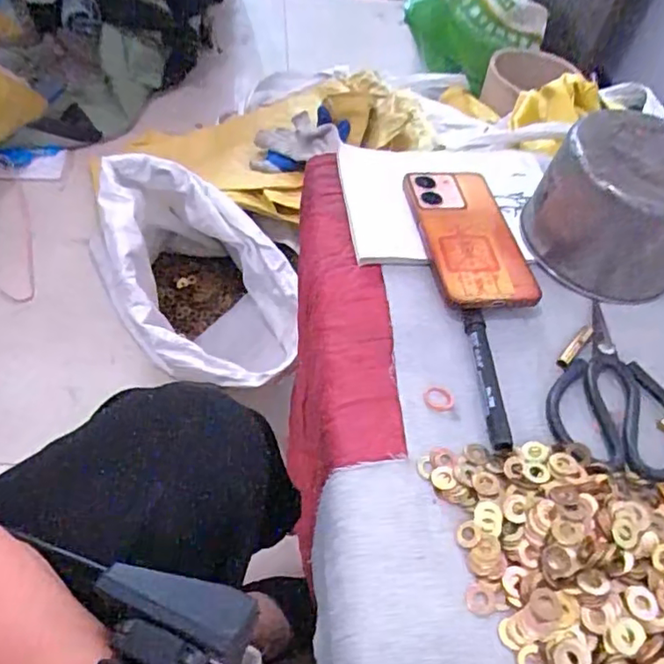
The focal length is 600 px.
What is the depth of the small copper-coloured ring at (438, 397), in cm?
42.4
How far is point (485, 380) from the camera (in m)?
0.420
